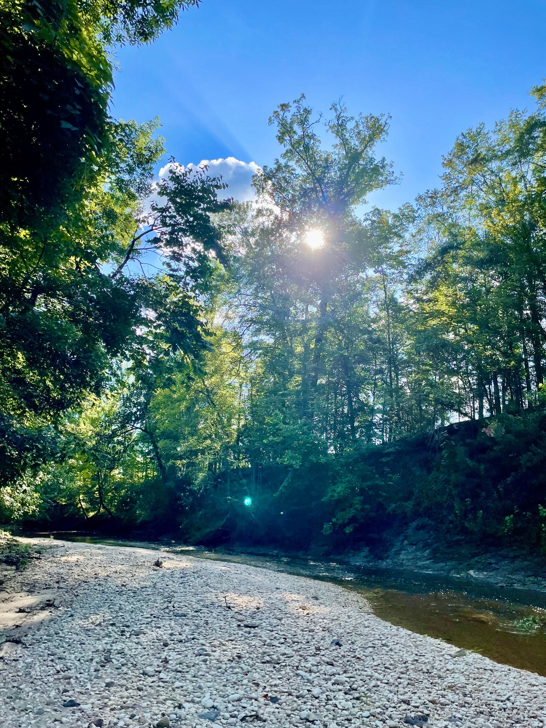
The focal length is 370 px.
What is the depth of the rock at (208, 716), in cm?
354.1
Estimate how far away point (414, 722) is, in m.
3.639
